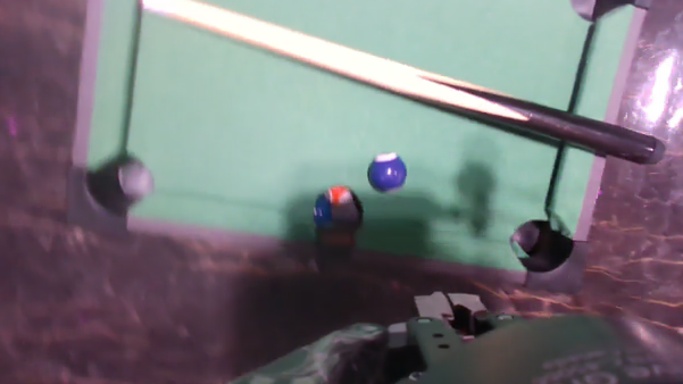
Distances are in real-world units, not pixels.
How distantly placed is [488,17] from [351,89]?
0.337ft

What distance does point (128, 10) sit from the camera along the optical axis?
319 millimetres

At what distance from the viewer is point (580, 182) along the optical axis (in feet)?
1.140

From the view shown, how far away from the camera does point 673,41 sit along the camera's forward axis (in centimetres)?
40.4

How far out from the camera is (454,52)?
346mm

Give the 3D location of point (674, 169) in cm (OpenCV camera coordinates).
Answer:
(27.8, -1.8, 42.2)

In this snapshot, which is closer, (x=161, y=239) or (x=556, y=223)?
(x=556, y=223)

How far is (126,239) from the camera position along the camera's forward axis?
1.374 ft

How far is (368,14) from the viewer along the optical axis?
0.340 metres

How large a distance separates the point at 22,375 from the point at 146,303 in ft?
0.396

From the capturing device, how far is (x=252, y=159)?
1.164 ft

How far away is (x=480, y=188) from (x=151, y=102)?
0.759 ft

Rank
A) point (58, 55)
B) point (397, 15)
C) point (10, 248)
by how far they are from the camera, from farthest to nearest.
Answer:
point (10, 248) → point (58, 55) → point (397, 15)

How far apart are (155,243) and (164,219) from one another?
0.089m

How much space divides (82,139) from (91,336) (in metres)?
0.187

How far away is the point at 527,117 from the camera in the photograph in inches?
12.68

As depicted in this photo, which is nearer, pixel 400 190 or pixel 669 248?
pixel 400 190

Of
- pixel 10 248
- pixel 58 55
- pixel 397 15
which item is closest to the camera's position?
pixel 397 15

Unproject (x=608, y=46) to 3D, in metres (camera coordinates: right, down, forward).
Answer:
(0.175, -0.096, 0.334)

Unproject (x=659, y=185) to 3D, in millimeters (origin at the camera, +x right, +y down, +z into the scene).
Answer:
(266, -5, 424)

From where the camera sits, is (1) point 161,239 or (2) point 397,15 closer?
(2) point 397,15

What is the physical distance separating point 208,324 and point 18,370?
16.1 cm

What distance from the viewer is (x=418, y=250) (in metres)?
0.352
